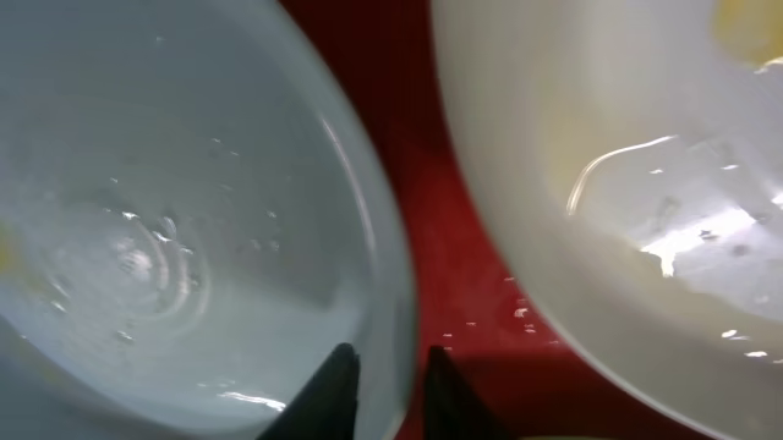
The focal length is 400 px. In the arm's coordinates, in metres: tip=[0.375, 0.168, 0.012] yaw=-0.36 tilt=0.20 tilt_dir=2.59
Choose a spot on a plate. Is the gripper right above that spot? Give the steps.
Plate: pixel (160, 220)
Where the gripper would land: (398, 323)
Error right in the picture ≈ -0.070 m
Error up in the picture ≈ 0.025 m
Picture right, in the arm's axes = (cos(yaw), sin(yaw)) = (cos(-0.36), sin(-0.36)) = (0.936, -0.352)
Picture up, in the arm's axes = (-sin(yaw), cos(yaw)) = (0.352, 0.936)
Move = error right · picture right + error up · picture up = -0.070 · (0.936, -0.352) + 0.025 · (0.352, 0.936) = (-0.057, 0.048) m
New position = tip + move = (0.375, 0.168) + (-0.057, 0.048) = (0.318, 0.216) m
Distance to move = √((-0.057)² + 0.048²) = 0.075 m
Lined up (within 0.02 m)? 0.075 ≥ 0.02, so no
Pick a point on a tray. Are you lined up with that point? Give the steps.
Tray: pixel (453, 245)
Where the gripper would land: (398, 323)
Error right in the picture ≈ 0.013 m
Error up in the picture ≈ 0.025 m
Picture right, in the arm's axes = (cos(yaw), sin(yaw)) = (cos(-0.36), sin(-0.36)) = (0.936, -0.352)
Picture up, in the arm's axes = (-sin(yaw), cos(yaw)) = (0.352, 0.936)
Move = error right · picture right + error up · picture up = 0.013 · (0.936, -0.352) + 0.025 · (0.352, 0.936) = (0.021, 0.019) m
New position = tip + move = (0.375, 0.168) + (0.021, 0.019) = (0.396, 0.187) m
Distance to move = √(0.021² + 0.019²) = 0.028 m
Lined up (within 0.02 m)? 0.028 ≥ 0.02, so no
